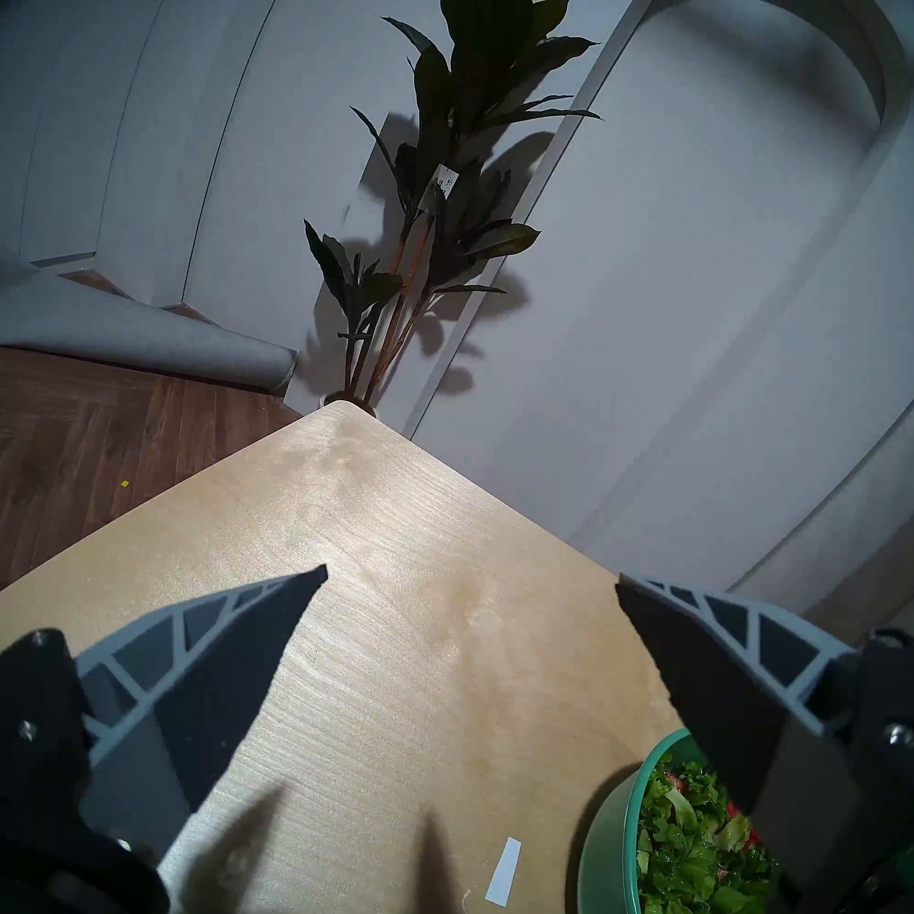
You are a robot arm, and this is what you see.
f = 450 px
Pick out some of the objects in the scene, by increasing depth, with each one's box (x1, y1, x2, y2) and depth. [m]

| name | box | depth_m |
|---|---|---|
| green bowl | [577, 728, 706, 914] | 0.207 |
| white paper piece | [485, 838, 521, 907] | 0.231 |
| green potted plant | [577, 729, 773, 914] | 0.250 |
| white paper piece | [420, 164, 459, 213] | 1.129 |
| green potted plant | [305, 220, 403, 411] | 1.201 |
| green potted plant | [307, 0, 597, 408] | 1.221 |

